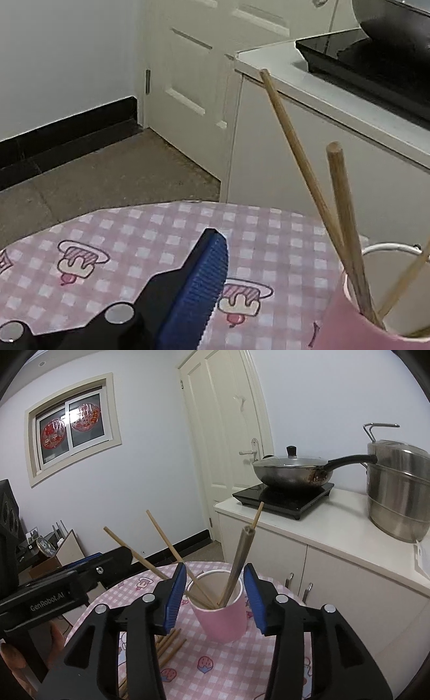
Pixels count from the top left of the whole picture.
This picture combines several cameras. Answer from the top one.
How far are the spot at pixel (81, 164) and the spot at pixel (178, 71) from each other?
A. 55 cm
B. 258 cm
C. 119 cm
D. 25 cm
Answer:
A
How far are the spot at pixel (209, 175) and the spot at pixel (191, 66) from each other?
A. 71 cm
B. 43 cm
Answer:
B
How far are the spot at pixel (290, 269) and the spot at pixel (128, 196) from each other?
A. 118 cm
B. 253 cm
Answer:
A
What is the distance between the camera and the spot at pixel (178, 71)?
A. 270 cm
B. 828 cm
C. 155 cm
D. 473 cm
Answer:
C
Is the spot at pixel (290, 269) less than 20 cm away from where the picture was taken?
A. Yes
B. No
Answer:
B
